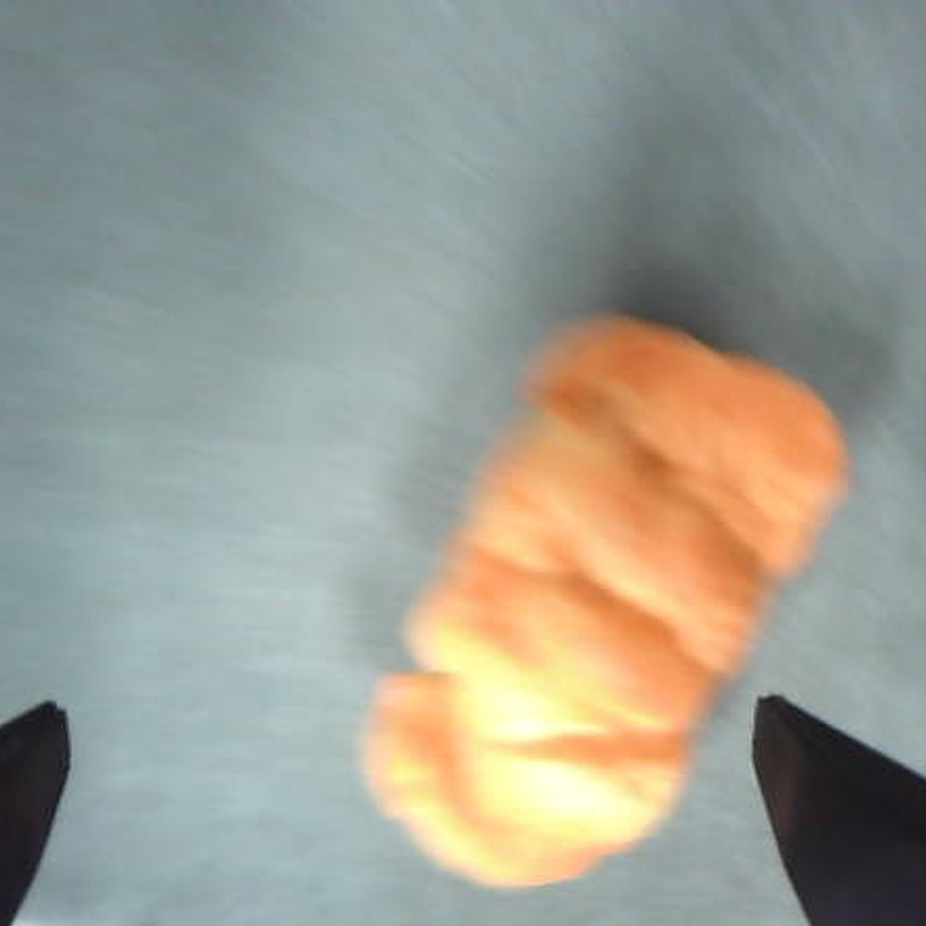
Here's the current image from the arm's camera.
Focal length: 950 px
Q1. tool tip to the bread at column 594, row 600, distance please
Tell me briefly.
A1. 5.4 cm from the fingertips.

